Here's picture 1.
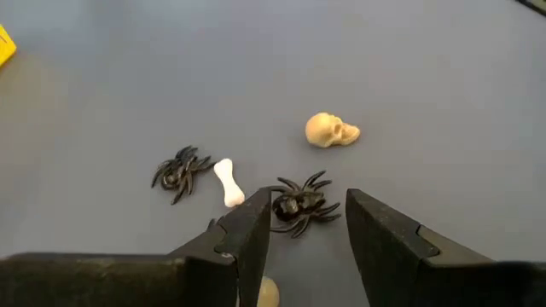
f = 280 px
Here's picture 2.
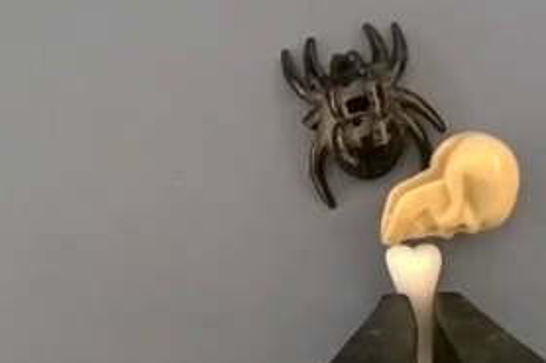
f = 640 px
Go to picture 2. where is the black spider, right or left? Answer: right
